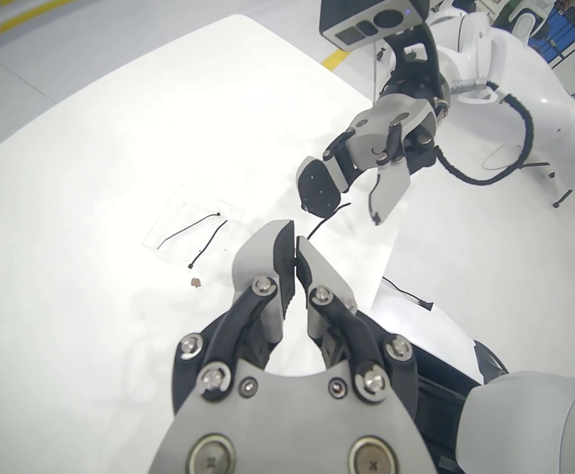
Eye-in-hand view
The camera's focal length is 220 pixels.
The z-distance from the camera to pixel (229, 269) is 30 centimetres.
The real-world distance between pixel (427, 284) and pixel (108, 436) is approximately 151 centimetres.
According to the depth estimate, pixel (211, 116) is 38 centimetres from the camera.
